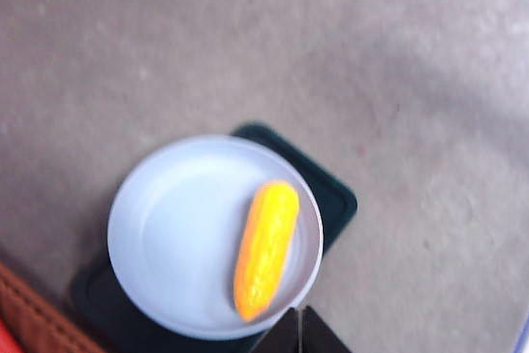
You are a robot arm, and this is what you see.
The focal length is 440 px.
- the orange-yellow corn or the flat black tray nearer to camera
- The orange-yellow corn
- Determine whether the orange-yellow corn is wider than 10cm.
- No
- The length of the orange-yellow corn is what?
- 14.5cm
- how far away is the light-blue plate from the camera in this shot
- 44.2cm
